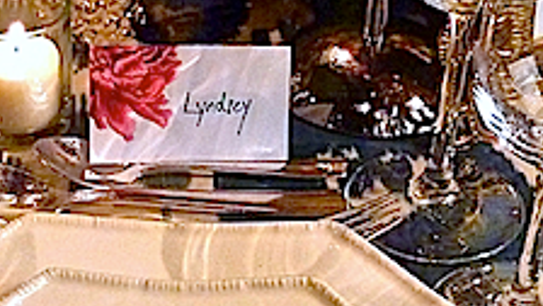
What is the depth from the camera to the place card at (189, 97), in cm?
62.5
